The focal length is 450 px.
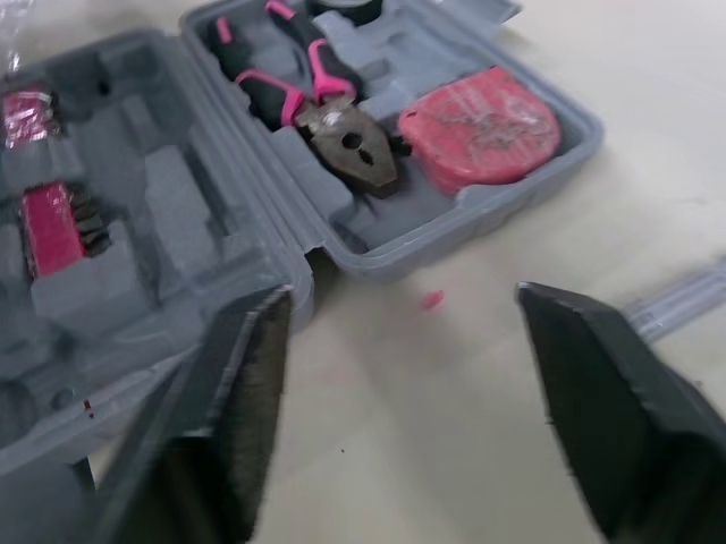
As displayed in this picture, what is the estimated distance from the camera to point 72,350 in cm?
15.1

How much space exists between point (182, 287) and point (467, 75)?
0.16 metres

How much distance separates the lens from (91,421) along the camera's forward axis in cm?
12.3

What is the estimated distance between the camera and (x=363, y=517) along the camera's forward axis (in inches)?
4.79

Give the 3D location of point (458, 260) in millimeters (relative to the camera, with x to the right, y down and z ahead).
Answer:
(35, -5, 167)

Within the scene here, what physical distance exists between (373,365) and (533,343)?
63mm

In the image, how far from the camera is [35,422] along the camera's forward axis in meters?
0.14

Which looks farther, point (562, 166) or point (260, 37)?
point (260, 37)

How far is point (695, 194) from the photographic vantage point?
0.580ft

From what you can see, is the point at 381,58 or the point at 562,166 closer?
the point at 562,166

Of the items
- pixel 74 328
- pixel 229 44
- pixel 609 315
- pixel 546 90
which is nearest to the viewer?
pixel 609 315

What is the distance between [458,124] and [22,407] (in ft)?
0.60

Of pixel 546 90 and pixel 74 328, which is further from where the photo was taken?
pixel 546 90

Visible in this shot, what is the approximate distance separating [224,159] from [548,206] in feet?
0.44

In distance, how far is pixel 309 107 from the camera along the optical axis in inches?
7.63

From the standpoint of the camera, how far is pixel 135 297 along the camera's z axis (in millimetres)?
155

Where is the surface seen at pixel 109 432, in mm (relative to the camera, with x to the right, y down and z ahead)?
(-74, 46, 127)

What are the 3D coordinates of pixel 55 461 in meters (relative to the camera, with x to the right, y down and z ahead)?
(-0.086, 0.053, 0.121)

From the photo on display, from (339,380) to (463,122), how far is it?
0.11 metres

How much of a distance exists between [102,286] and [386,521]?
121 mm

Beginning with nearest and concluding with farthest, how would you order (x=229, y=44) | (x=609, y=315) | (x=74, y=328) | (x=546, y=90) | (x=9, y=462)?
(x=609, y=315) < (x=9, y=462) < (x=74, y=328) < (x=546, y=90) < (x=229, y=44)

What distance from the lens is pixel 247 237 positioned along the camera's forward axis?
0.17 meters

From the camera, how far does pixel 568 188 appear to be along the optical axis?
0.598ft
